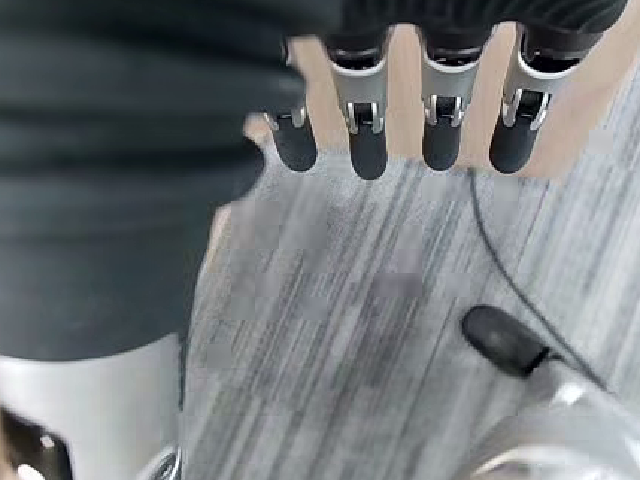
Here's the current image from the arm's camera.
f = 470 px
The distance between the lens and the spot at (234, 272) is 0.687 m.
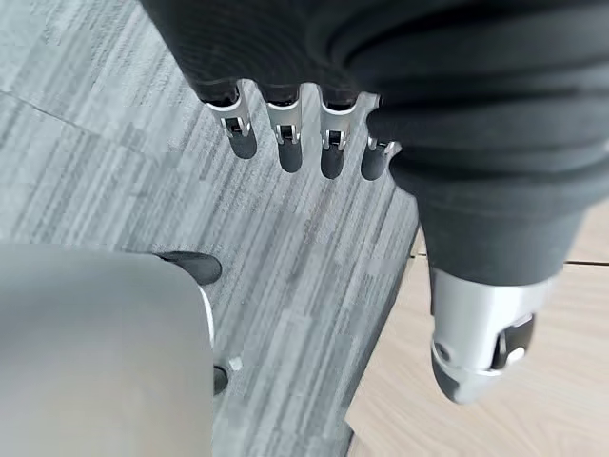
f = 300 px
The distance between the lens and the spot at (29, 230) is 0.504 m.
